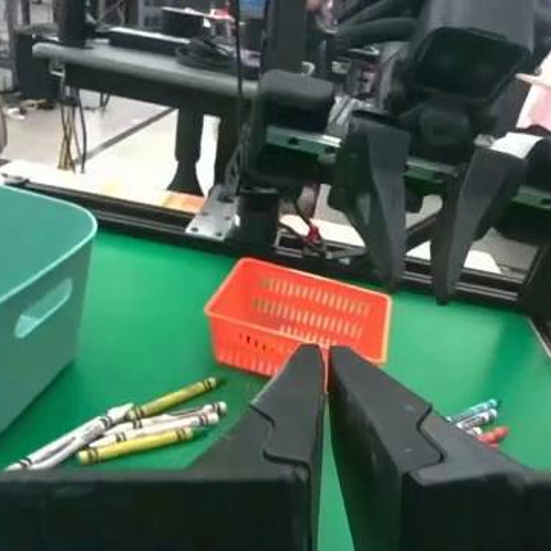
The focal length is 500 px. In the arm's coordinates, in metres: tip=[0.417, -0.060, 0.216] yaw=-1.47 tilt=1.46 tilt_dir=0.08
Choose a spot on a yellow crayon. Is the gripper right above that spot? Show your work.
Yellow crayon: at (170, 400)
Going straight down, the gripper lands: below the picture
Error right in the picture ≈ -0.058 m
Error up in the picture ≈ 0.210 m
Picture right, in the arm's axes = (cos(yaw), sin(yaw)) = (cos(-1.47), sin(-1.47)) = (0.101, -0.995)
Picture up, in the arm's axes = (-sin(yaw), cos(yaw)) = (0.995, 0.101)
Move = error right · picture right + error up · picture up = -0.058 · (0.101, -0.995) + 0.210 · (0.995, 0.101) = (0.203, 0.079) m
Target = tip + move = (0.417, -0.060) + (0.203, 0.079) = (0.620, 0.019) m
Length of the move = √(0.203² + 0.079²) = 0.218 m
Lined up (within 0.02 m)? 0.218 ≥ 0.02, so no
